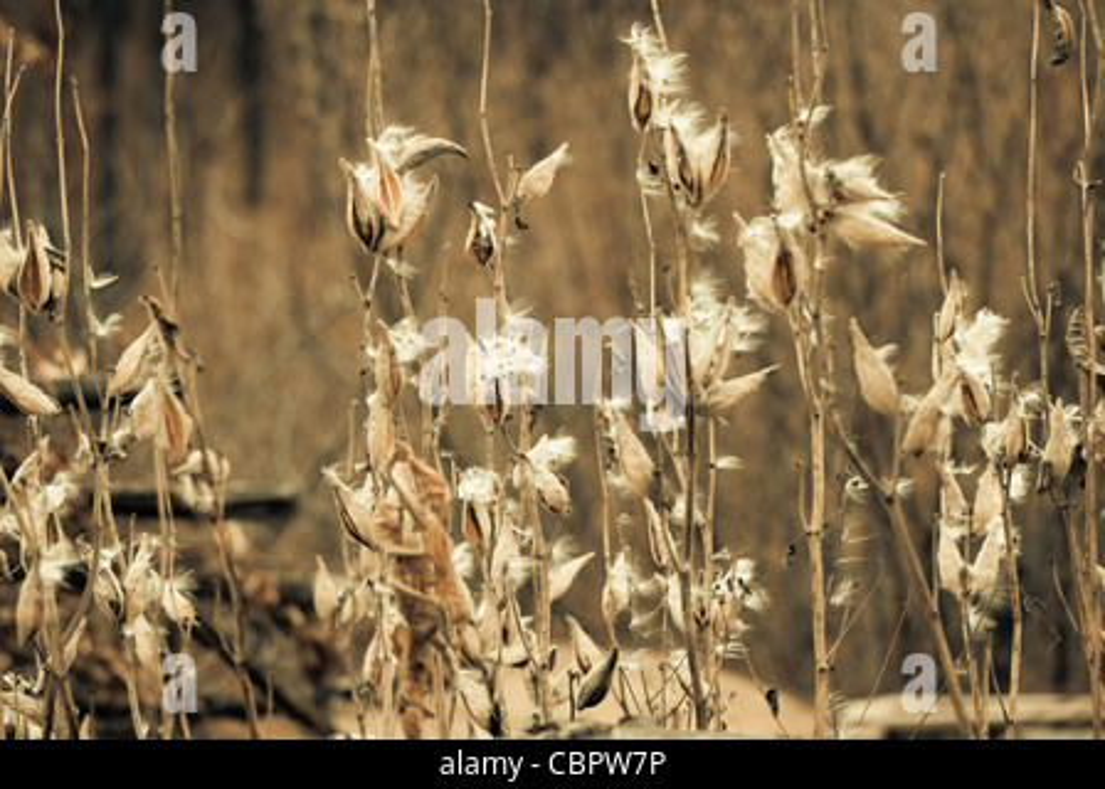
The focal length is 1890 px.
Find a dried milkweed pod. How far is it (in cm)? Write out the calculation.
Position in the image: (874, 373)
Opposite edges: (852, 319), (891, 415)
Apparent size = sqrt((891 - 852)^2 + (415 - 319)^2) = 104 px
True size ≈ 8.9 cm
Depth = focal length * true size / apparent size = 1890 * 8.9 / 104 = 161.7 cm
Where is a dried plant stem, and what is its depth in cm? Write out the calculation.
Position in the image: (908, 565)
Opposite edges: (834, 408), (970, 733)
Apparent size = sqrt((970 - 834)^2 + (733 - 408)^2) = 352 px
True size ≈ 28.6 cm
Depth = focal length * true size / apparent size = 1890 * 28.6 / 352 = 153.6 cm
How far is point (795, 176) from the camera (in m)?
1.60
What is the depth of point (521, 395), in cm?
173.9
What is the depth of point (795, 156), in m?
1.60
